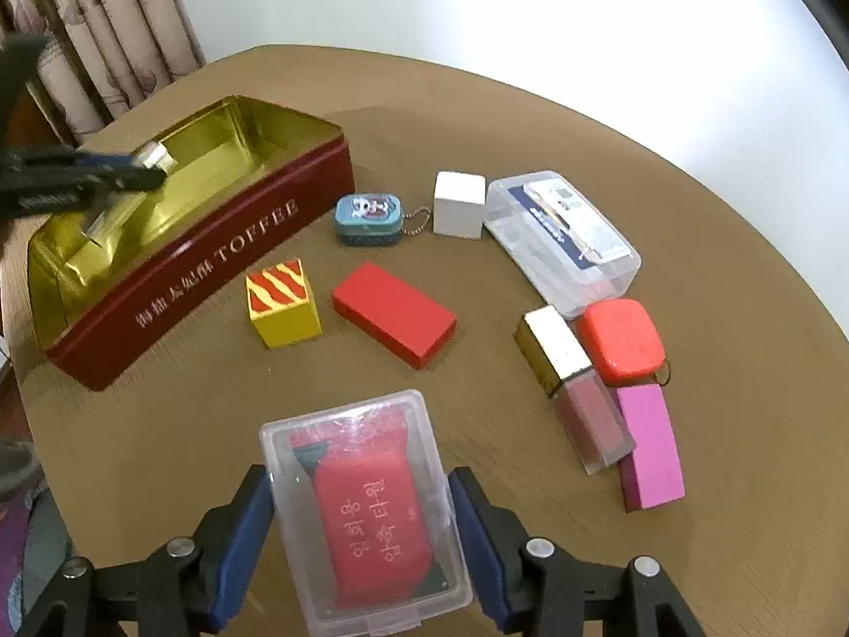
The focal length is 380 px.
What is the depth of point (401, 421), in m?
0.120
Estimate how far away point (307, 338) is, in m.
0.212
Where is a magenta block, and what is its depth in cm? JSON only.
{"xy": [651, 472], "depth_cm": 15.3}
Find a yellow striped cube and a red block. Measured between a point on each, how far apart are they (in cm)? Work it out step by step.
Yellow striped cube: pixel (281, 301), depth ~ 18.9 cm
Red block: pixel (402, 318), depth ~ 19.7 cm
Difference in the image plane ~ 6.2 cm
Depth difference = 19.7 - 18.9 = 0.8 cm
Distance = sqrt(difference in the image plane**2 + depth difference**2) = sqrt(6.2**2 + 0.8**2) = 6.3 cm
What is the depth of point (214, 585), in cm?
6.8
